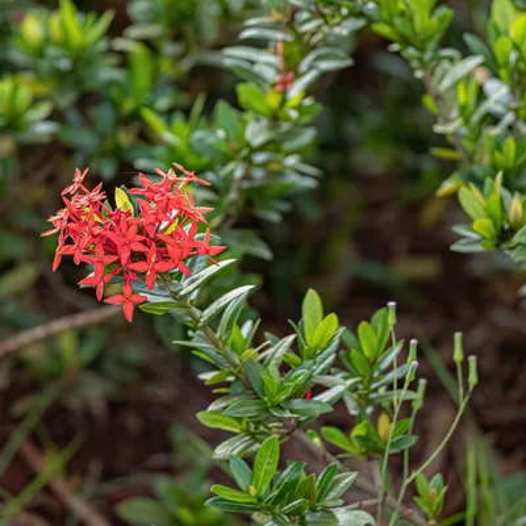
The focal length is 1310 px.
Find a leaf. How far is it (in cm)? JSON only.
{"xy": [201, 278], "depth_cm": 51.2}
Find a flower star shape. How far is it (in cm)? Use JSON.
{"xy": [99, 270], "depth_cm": 49.5}
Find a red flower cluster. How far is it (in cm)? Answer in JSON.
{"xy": [132, 232], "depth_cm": 48.8}
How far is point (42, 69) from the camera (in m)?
0.766
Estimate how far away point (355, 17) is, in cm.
62.3
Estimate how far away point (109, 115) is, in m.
0.760
